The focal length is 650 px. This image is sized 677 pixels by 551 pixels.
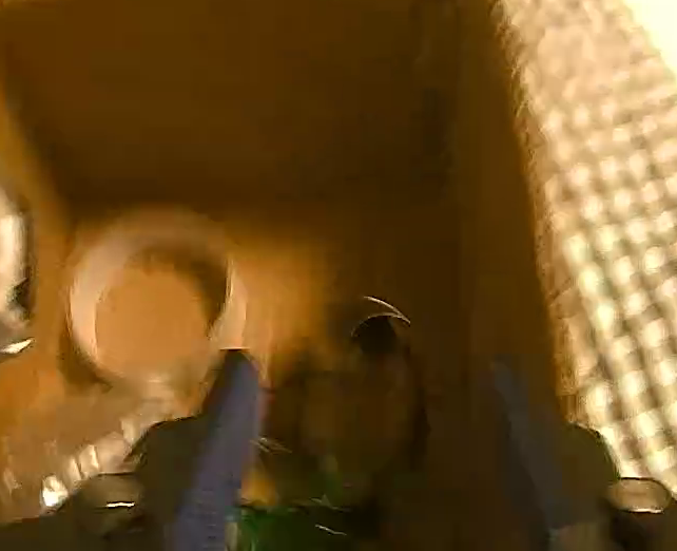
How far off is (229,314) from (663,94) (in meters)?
0.289

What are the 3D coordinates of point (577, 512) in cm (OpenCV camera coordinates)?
(2.9, 3.1, 7.5)

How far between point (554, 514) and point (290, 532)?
0.192 metres

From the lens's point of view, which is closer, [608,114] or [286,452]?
[286,452]

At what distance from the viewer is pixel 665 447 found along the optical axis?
25.0cm

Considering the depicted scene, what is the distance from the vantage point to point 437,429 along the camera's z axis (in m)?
0.265

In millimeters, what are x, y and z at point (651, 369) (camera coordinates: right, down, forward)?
(140, 46, 269)

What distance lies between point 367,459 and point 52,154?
0.701ft

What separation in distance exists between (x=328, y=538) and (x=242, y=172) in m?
0.177

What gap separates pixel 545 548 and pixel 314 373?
8.23 inches

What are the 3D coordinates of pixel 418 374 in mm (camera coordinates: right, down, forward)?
(33, 42, 274)

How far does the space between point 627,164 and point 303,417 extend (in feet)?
0.720

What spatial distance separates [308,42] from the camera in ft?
0.815

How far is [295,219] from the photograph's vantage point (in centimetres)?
31.8

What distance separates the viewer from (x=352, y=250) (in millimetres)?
307

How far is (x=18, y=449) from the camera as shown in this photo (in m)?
0.251

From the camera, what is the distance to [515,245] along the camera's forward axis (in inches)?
7.20

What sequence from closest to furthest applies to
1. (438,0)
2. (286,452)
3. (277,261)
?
1. (438,0)
2. (286,452)
3. (277,261)

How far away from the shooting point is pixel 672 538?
65mm

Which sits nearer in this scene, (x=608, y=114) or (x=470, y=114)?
(x=470, y=114)

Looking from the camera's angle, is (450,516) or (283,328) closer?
(450,516)

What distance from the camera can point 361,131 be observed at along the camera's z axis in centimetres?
28.9

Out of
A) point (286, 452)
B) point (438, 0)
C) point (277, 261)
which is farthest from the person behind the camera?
point (277, 261)
